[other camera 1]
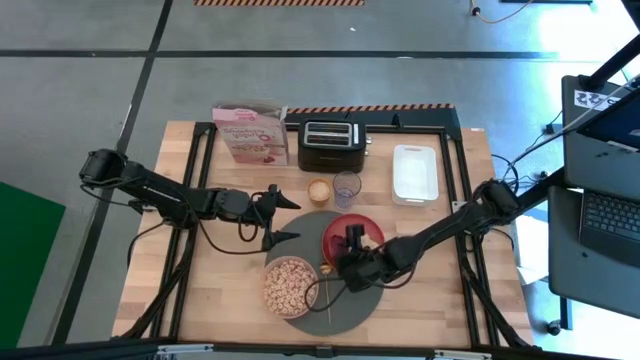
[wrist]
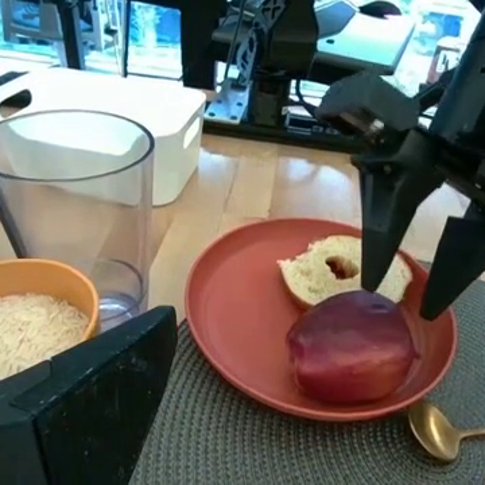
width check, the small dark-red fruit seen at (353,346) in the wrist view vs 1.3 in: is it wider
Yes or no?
yes

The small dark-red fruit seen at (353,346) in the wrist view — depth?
About 10.1 in from the camera.

